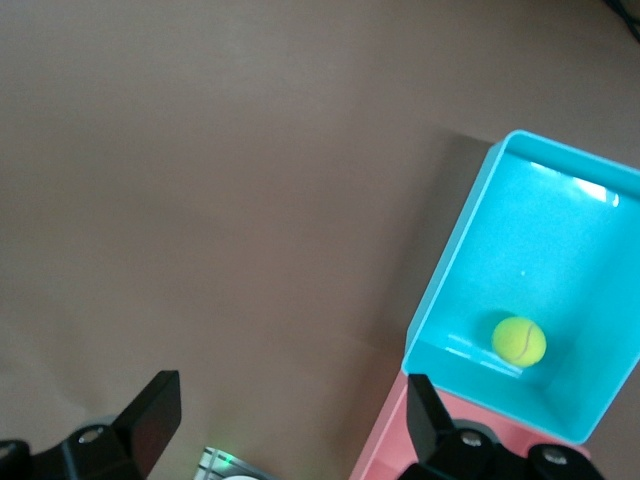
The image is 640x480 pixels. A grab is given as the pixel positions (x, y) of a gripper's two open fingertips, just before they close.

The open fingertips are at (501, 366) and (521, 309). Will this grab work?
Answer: Yes

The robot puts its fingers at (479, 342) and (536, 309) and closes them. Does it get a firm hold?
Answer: No

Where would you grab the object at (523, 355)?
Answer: [[489, 355], [546, 322]]

